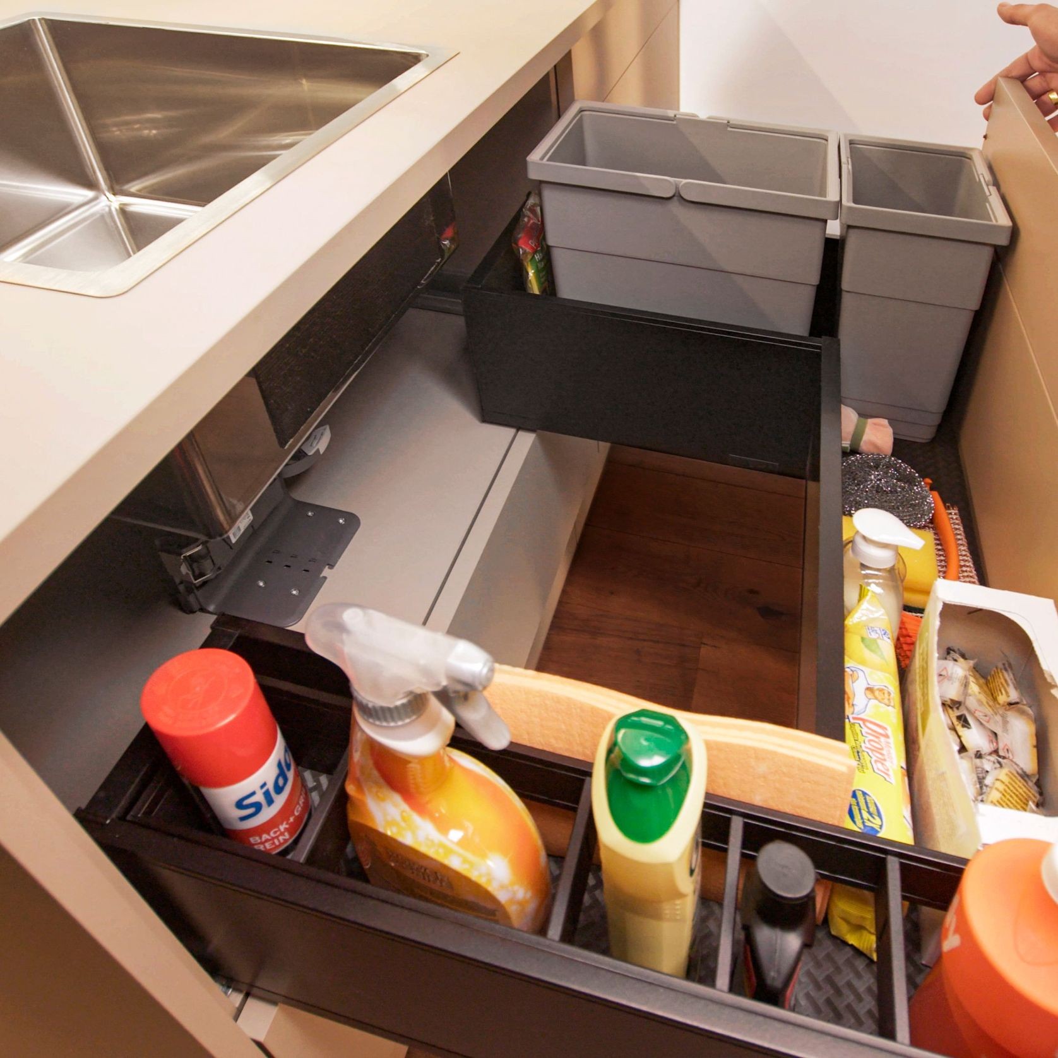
the yellow bottle with green cap @ (649, 836) camera depth (m) ... 0.675
d_depth(the spot at (97, 624), the yellow plastic bag @ (872, 757)) (m) ... 0.200
depth reading for the gray waste bin @ (687, 214) (m) ... 1.143
straight-line distance the gray waste bin @ (687, 214) to the yellow plastic bag @ (872, 757) (m) ... 0.573
more remote of the spot at (250, 790) and the spot at (660, 800) ... spot at (250, 790)
the spot at (644, 347) distance to camera (m) ... 1.159
3D distance between the spot at (250, 790) and the yellow bottle with green cap @ (649, 836) (m) ... 0.285
the spot at (660, 800) ↔ the spot at (644, 347) distance (m) ... 0.596
